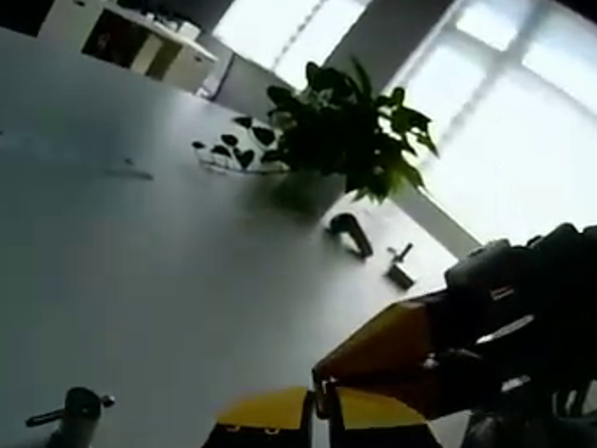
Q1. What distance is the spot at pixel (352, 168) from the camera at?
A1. 29.2 in

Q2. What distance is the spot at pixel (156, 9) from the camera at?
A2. 114.8 in

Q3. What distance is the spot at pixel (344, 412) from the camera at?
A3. 3.7 in

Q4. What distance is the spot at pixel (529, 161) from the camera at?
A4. 79.3 in

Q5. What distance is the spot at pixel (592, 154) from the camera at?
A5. 69.7 in

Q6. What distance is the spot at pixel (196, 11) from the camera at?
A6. 156.6 in

